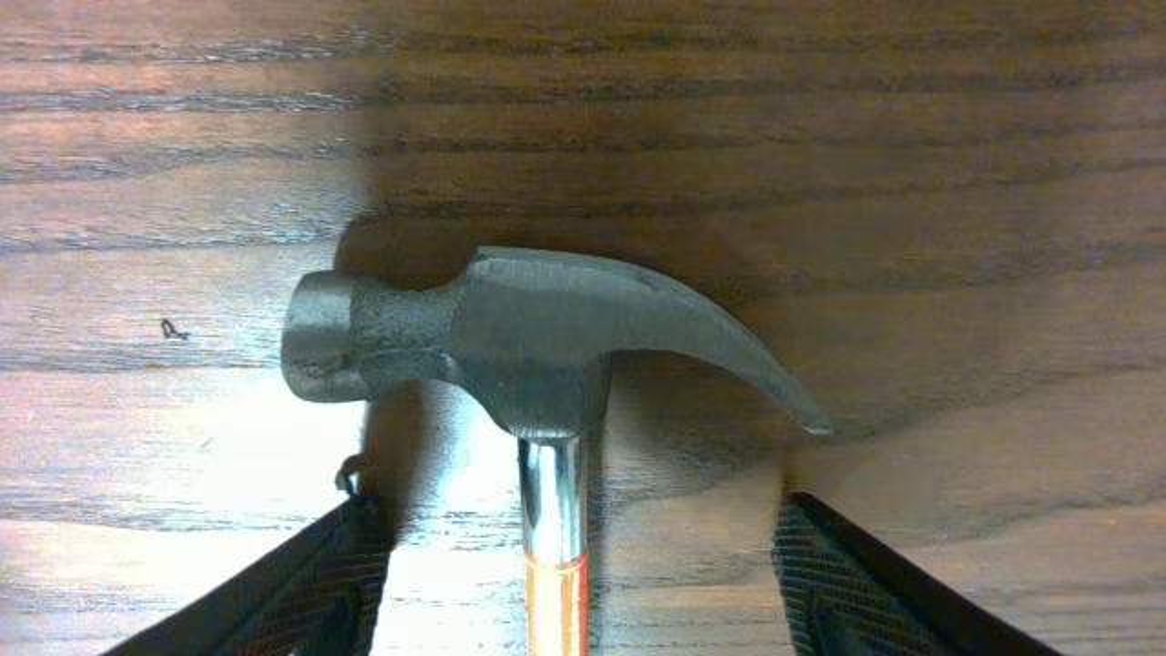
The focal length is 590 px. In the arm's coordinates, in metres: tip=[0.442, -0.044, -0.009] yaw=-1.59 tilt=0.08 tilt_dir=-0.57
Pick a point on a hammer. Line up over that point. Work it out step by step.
Hammer: pixel (512, 334)
Spot straight below the gripper: (576, 542)
Gap right in the picture ≈ -0.008 m
Gap up in the picture ≈ 0.041 m
Picture right, in the arm's axes = (cos(yaw), sin(yaw)) = (cos(-1.59), sin(-1.59)) = (-0.019, -1.000)
Picture up, in the arm's axes = (-sin(yaw), cos(yaw)) = (1.000, -0.019)
Move = gap right × picture right + gap up × picture up = -0.008 × (-0.019, -1.000) + 0.041 × (1.000, -0.019) = (0.041, 0.007) m
Target = tip + move = (0.442, -0.044) + (0.041, 0.007) = (0.483, -0.037) m
Length of the move = √(0.041² + 0.007²) = 0.042 m
Lined up before moving (within 0.02 m)? 0.042 ≥ 0.02, so no
